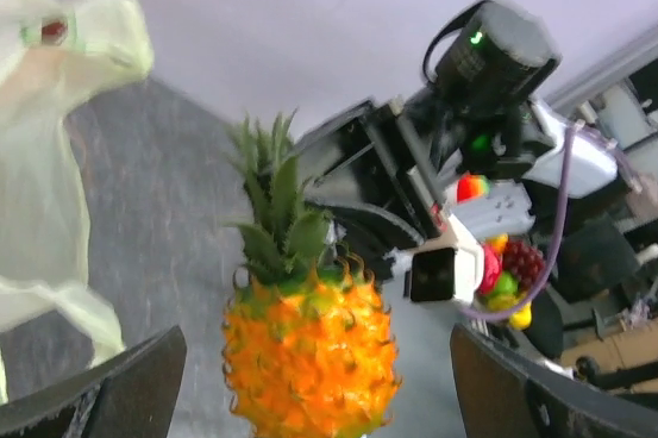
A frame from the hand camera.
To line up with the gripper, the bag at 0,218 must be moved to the right in this image.
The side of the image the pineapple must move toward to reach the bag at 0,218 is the left.
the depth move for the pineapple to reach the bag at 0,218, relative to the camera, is farther
